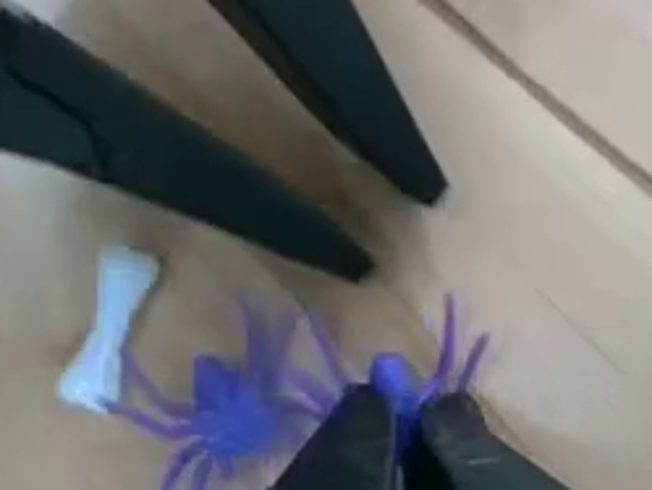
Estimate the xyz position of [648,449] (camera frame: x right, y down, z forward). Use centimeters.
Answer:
(4.0, 2.5, 10.3)

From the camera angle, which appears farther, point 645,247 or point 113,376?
point 113,376

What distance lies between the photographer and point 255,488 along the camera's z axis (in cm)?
11.8

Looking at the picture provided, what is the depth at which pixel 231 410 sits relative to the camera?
12.2 centimetres

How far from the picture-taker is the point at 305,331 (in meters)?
0.12

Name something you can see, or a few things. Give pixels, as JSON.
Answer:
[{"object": "purple spider", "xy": [404, 381]}]

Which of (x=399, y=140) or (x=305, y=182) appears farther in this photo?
(x=305, y=182)

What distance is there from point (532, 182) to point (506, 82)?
15mm

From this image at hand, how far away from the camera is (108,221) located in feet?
0.45

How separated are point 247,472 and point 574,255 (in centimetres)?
5.4

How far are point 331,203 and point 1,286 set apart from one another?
0.06 meters

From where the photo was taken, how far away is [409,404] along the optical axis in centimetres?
11.2

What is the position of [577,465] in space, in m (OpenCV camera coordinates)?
(0.032, 0.028, 0.105)

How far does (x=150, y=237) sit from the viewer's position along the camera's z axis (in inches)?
5.30

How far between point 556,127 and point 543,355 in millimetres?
31

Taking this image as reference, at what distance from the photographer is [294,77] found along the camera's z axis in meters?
0.10

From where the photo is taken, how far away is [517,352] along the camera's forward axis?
111 mm
